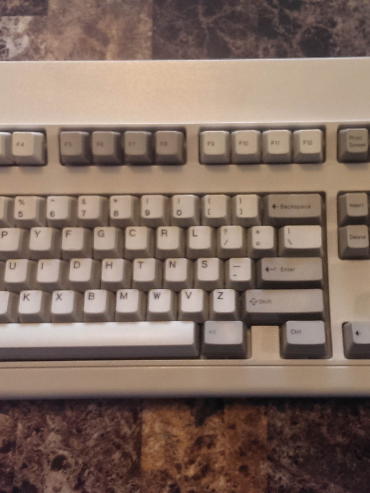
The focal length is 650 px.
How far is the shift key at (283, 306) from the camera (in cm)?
38.7
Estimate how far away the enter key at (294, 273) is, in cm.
39.1
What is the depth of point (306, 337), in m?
0.374
